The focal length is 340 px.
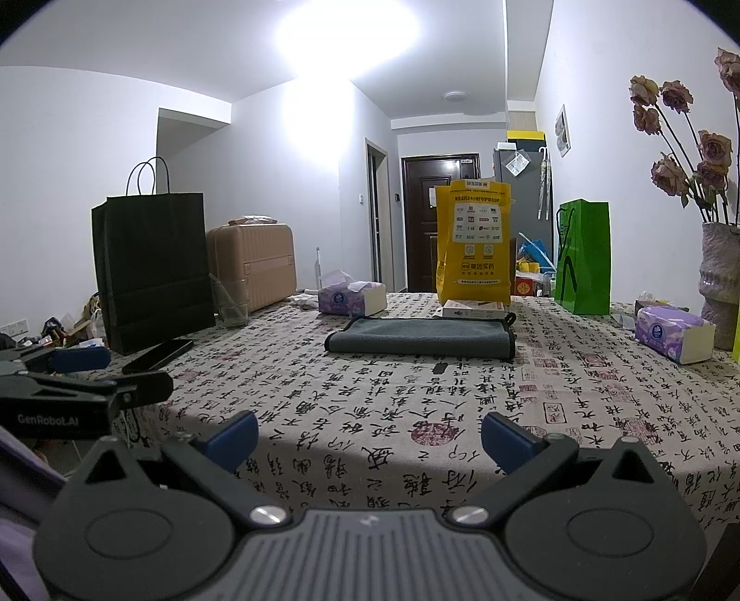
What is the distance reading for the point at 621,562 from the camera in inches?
1.36

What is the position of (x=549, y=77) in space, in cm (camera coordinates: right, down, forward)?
(149.7, -215.9, 201.0)

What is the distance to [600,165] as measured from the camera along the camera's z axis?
1354 millimetres

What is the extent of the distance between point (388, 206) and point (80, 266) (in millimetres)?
3816

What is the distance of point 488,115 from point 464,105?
50.7cm

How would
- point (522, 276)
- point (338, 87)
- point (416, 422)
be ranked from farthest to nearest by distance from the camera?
1. point (338, 87)
2. point (522, 276)
3. point (416, 422)

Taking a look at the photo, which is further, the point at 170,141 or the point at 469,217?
the point at 170,141

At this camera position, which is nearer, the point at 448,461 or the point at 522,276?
the point at 448,461

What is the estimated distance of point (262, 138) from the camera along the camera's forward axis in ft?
10.297

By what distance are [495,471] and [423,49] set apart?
3.506 metres

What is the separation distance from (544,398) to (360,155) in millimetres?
3762

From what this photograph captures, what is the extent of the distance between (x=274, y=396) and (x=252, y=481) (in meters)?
0.108

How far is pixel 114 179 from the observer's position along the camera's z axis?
203.6cm

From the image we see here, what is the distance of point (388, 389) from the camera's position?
1.342 feet

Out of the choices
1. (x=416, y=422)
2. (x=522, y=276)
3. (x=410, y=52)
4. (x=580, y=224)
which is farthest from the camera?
(x=410, y=52)

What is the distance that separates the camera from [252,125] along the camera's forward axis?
123.03 inches

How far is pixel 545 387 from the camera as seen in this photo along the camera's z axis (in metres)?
0.378

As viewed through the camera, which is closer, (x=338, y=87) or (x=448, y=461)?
(x=448, y=461)

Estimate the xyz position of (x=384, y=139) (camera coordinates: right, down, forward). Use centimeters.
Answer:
(17.2, -267.3, 420.8)

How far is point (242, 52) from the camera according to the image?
83.59 inches

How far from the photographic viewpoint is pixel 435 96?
3.543 metres

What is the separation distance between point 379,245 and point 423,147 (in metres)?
1.810

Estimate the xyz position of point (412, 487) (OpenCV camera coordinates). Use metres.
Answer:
(0.034, 0.128, 0.265)
